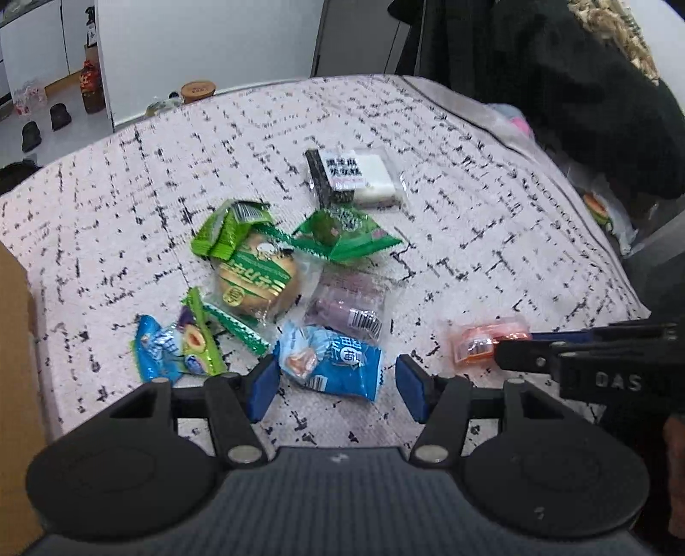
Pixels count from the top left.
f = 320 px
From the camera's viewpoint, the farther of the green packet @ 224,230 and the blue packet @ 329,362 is the green packet.
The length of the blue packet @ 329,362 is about 0.06m.
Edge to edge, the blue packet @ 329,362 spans 0.03m.
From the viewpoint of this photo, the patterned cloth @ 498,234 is 0.25m away.
